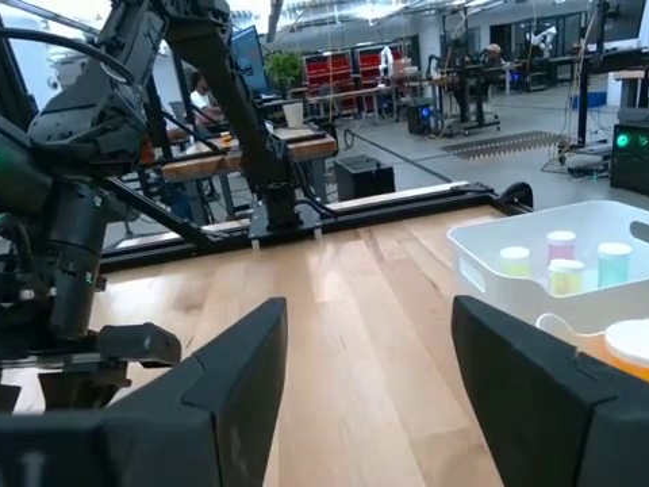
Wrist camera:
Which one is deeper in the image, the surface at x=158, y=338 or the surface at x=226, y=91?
Depth comparison of the surface at x=226, y=91 and the surface at x=158, y=338: the farther is the surface at x=226, y=91.
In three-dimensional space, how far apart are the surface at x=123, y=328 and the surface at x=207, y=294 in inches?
The surface at x=207, y=294 lies at a distance from the surface at x=123, y=328 of about 10.6 inches.
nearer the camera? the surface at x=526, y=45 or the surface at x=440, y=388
Measured from the camera, the closer of the surface at x=526, y=45 and the surface at x=440, y=388 is the surface at x=440, y=388.
